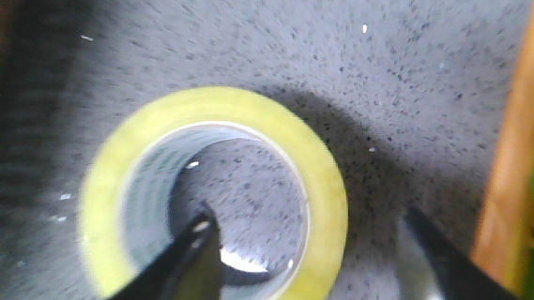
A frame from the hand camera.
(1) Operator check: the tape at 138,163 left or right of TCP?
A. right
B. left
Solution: B. left
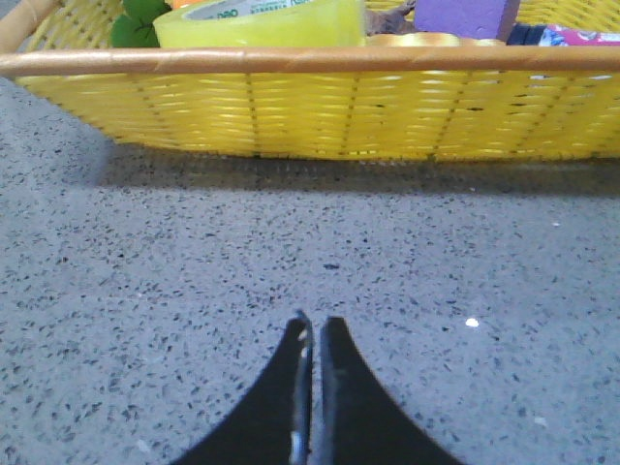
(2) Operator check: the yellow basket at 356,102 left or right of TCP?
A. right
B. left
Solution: A. right
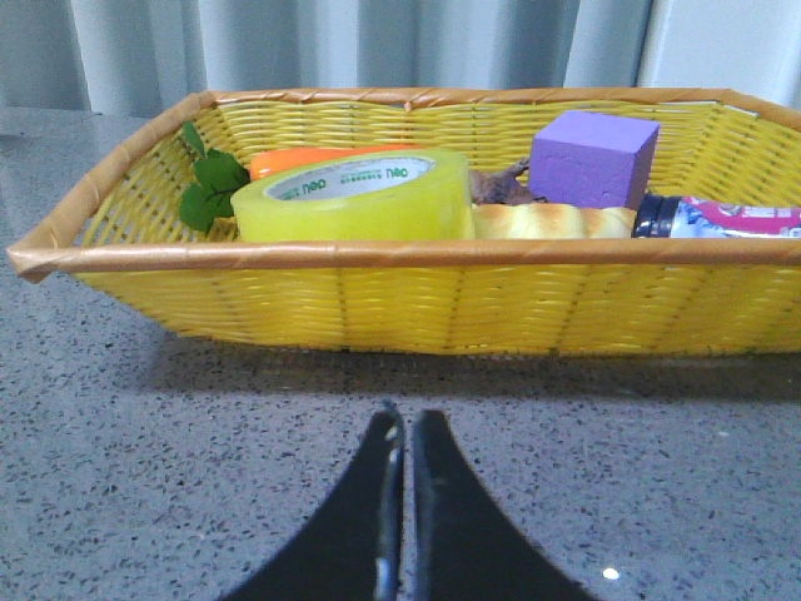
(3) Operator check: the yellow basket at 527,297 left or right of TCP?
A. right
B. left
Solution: A. right
